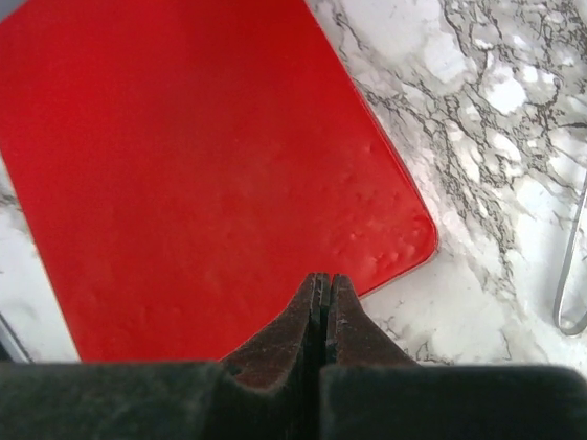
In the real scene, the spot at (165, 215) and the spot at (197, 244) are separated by 3 cm, point to point.
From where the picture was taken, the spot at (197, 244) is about 26 cm away.
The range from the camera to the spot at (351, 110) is 24 cm.
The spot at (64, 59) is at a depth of 31 cm.
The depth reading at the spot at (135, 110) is 29 cm.
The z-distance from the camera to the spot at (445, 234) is 26 cm.
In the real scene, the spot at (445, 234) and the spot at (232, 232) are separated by 12 cm, point to point.
